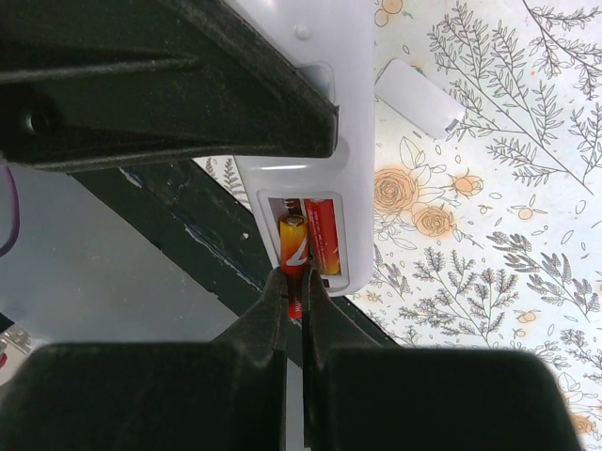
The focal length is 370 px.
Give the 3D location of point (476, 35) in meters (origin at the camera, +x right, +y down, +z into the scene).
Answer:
(0.107, -0.119, 0.223)

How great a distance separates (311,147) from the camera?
0.293 ft

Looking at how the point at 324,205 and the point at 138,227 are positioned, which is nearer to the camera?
the point at 324,205

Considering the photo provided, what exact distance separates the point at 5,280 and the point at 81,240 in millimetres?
215

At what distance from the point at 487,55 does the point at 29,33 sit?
0.783 feet

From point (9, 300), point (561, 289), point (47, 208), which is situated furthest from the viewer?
point (9, 300)

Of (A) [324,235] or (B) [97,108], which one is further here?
(A) [324,235]

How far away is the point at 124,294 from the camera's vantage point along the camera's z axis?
18.39 inches

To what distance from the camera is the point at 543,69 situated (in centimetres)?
22.2

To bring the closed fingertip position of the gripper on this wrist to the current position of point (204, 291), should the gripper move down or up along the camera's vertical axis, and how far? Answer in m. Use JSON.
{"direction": "down", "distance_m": 0.051}

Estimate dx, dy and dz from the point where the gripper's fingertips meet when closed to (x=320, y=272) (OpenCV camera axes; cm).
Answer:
(0.9, -0.2, 0.1)

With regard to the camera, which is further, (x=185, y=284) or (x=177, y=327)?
(x=177, y=327)

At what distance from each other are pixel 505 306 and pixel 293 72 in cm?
30.8

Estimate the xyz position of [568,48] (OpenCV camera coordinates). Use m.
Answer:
(0.156, -0.106, 0.213)

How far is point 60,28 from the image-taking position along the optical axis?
0.073m

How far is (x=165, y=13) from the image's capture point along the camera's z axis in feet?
0.230

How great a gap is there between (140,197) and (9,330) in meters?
0.454

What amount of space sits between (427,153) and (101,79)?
0.231 m

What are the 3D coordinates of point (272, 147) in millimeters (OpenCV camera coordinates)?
(-7, -20, 90)

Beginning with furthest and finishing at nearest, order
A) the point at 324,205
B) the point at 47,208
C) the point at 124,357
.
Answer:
the point at 47,208 > the point at 324,205 > the point at 124,357

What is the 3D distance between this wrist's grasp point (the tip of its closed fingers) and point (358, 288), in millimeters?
28

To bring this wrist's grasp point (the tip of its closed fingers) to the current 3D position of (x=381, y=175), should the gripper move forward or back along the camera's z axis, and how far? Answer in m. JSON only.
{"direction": "forward", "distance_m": 0.137}

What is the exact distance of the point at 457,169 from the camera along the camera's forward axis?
0.267 m

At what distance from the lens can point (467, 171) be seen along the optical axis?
0.265m

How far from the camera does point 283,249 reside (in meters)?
0.136

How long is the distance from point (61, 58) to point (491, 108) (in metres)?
0.244

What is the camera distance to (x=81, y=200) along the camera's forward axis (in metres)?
0.404
